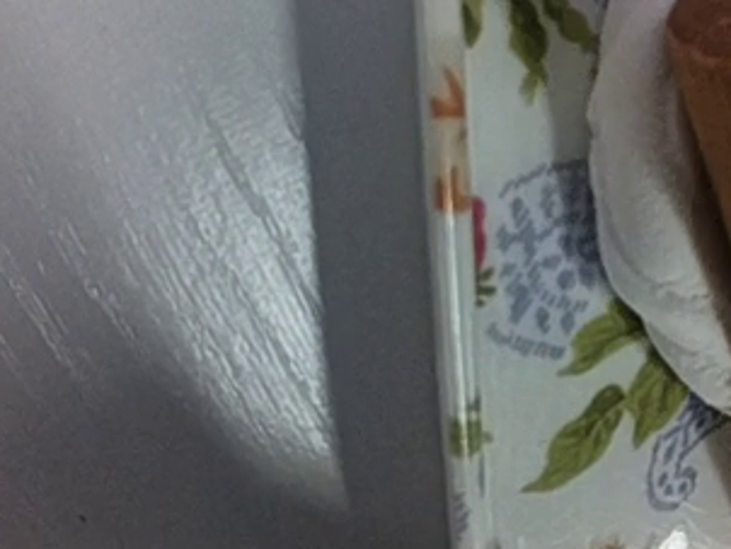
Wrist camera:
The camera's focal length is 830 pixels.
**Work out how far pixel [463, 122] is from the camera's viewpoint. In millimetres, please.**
That's 76 millimetres.

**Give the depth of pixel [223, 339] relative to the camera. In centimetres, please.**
Its depth is about 8.0 centimetres.

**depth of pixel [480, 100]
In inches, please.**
Estimated at 3.2 inches.

